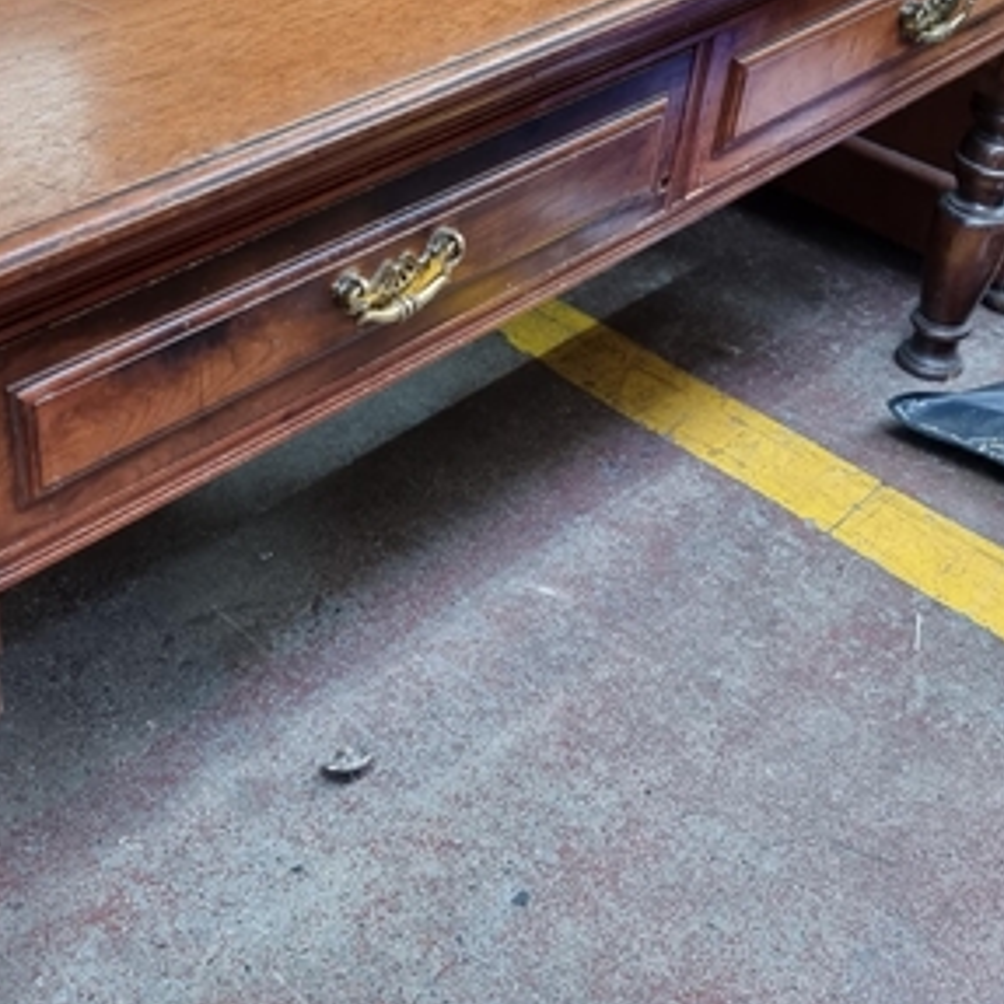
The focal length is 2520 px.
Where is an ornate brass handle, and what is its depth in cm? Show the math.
Pixel: (400, 281)
Opposite edges: (348, 313), (463, 246)
Span in pixels = sqrt((463 - 348)**2 + (313 - 246)**2) = 133 px
Physical span ~ 6.8 cm
Depth = focal length * physical span / span in pixels = 2520 * 6.8 / 133 = 128.8 cm
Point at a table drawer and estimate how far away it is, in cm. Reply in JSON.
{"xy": [302, 320], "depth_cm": 125.7}
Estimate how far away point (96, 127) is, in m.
1.155
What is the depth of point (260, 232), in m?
1.202
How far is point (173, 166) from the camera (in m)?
1.133
